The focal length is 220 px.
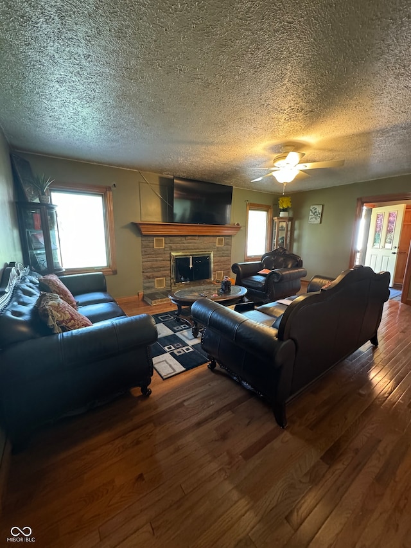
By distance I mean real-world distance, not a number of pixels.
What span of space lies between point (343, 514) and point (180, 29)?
8.75 ft

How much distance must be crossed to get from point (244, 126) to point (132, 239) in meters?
2.80

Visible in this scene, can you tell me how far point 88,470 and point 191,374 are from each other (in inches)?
40.4

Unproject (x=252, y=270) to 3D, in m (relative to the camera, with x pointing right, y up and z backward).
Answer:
(0.99, 0.08, -4.66)

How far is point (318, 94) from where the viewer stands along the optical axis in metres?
1.76

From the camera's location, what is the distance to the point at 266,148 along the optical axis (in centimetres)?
294

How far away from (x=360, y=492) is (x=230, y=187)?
4.94 m

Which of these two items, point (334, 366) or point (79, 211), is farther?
point (79, 211)

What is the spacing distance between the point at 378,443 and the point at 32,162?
4.95 meters

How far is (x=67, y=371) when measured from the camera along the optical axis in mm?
1435

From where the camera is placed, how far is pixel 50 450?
4.60ft

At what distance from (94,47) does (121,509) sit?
258 cm

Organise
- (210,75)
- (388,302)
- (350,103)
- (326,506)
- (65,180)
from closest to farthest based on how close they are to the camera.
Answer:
1. (326,506)
2. (210,75)
3. (350,103)
4. (65,180)
5. (388,302)

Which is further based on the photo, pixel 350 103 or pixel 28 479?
pixel 350 103

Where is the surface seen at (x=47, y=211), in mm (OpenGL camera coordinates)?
(-2240, 890, -3098)

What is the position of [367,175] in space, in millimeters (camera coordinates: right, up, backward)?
(3174, 1923, -4285)

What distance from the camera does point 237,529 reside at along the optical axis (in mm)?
1035

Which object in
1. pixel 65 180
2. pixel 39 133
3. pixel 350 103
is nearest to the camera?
pixel 350 103

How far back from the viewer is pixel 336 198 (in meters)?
5.19

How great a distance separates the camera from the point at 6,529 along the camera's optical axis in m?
1.03

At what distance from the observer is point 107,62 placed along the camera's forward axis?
1.44m

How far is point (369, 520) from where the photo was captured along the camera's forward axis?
1.07 m

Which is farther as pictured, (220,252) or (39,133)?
(220,252)
